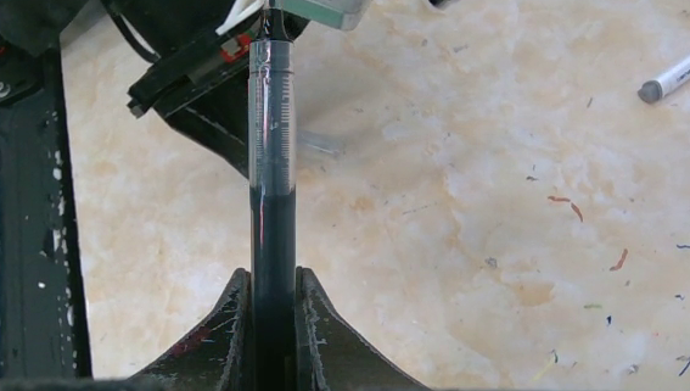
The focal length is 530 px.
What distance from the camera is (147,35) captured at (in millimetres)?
272

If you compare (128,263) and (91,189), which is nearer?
(128,263)

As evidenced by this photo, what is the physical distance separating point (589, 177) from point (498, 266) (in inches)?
2.94

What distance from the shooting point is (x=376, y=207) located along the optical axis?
0.339m

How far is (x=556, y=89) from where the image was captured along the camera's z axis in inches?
13.61

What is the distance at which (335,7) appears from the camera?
9.04 inches

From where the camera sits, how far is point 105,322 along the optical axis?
346 mm

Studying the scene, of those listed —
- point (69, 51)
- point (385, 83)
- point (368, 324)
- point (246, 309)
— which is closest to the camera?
point (246, 309)

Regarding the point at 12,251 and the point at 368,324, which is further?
the point at 12,251

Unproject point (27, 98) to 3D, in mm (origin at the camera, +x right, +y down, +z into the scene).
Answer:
(-289, -89, 453)

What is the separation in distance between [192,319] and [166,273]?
0.041 metres

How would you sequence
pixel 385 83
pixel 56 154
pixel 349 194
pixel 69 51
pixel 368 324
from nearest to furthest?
pixel 368 324
pixel 349 194
pixel 385 83
pixel 56 154
pixel 69 51

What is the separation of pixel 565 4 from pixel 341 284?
0.241 metres

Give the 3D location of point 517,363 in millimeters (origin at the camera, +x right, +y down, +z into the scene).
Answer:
(90, 89, 285)

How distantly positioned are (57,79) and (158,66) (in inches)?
9.73

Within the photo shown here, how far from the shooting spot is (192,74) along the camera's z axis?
0.272 meters

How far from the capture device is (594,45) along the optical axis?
353 millimetres

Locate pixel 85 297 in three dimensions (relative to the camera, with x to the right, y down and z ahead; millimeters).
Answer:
(-185, 73, 357)

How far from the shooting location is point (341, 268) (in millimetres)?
327

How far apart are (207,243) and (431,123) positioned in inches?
6.72

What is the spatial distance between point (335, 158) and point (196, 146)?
0.360ft

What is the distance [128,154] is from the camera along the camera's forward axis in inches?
15.85

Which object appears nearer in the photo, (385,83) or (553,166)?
(553,166)
